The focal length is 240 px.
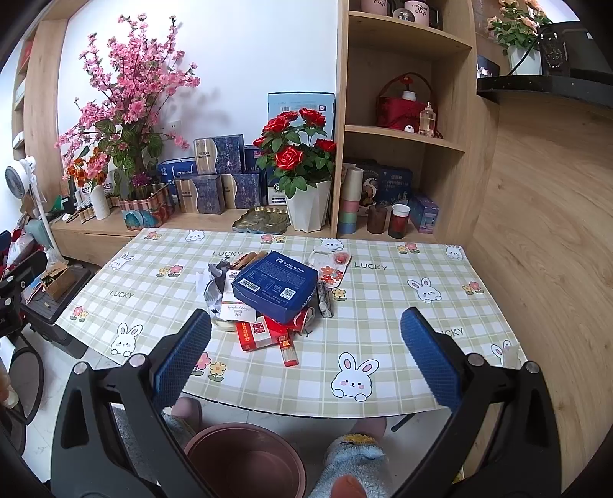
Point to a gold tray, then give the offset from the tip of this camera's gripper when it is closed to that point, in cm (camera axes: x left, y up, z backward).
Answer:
[261,220], offset (18.1, 13.3, -78.0)

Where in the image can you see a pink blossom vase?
(100, 201)

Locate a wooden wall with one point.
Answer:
(544, 230)

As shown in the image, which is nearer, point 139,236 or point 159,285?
point 159,285

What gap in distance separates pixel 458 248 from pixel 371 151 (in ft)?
1.779

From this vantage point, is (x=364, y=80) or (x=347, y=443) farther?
(x=364, y=80)

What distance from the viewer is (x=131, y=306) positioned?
0.453 meters

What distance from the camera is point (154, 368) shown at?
2.46 inches

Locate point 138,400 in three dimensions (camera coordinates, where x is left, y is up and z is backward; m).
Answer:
(0.051, -0.047, -0.046)

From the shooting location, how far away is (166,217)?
92.5 centimetres

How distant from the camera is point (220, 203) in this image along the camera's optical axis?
0.955 m

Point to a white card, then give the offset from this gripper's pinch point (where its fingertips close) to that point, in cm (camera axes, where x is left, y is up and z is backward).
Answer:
[236,307], offset (13.3, -8.0, -29.0)

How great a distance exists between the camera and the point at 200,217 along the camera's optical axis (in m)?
0.949

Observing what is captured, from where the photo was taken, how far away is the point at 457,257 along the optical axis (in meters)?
0.680

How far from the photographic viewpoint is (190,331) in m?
0.087

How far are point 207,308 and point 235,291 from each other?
0.410ft

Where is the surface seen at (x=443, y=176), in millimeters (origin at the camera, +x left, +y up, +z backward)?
(-516, 260, -760)

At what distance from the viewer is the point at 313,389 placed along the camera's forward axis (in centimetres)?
33.7

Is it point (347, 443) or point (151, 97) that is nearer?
point (347, 443)

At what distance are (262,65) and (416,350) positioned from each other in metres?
1.127

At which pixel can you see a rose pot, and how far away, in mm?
(307, 203), 765 mm

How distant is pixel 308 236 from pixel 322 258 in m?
0.193

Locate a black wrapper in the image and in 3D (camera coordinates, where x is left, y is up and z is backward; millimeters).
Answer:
[325,300], at (-36, -109, -463)
